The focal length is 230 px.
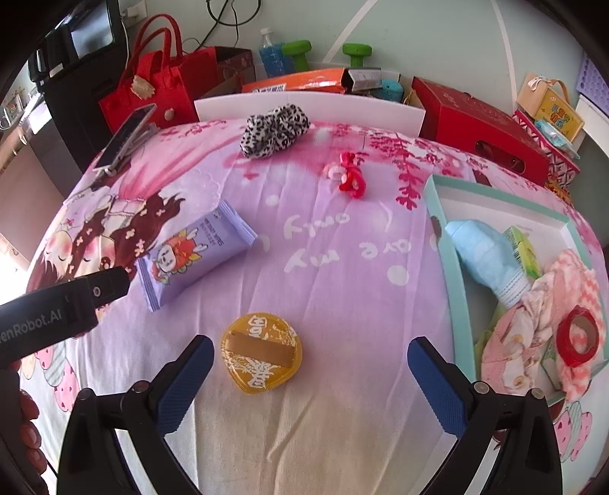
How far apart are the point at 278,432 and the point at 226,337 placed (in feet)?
0.236

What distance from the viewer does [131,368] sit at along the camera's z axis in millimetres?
137

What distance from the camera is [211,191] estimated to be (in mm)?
230

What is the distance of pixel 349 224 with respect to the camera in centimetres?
20.7

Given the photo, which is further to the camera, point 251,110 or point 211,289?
point 251,110

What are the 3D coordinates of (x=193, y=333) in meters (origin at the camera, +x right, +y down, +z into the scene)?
(-0.086, 0.048, 0.156)

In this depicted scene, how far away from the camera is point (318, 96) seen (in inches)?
11.83

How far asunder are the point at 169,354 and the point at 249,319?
74 millimetres

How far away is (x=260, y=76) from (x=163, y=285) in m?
0.671

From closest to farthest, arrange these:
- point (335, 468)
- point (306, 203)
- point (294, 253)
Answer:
point (335, 468)
point (294, 253)
point (306, 203)

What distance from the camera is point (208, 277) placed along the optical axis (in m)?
0.179

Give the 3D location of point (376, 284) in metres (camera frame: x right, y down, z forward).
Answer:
(0.053, 0.012, 0.177)

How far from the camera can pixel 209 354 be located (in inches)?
3.93

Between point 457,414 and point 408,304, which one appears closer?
point 457,414

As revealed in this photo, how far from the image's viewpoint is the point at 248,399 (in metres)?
0.134

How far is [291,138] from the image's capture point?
0.263m

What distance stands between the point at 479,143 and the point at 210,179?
48.3cm

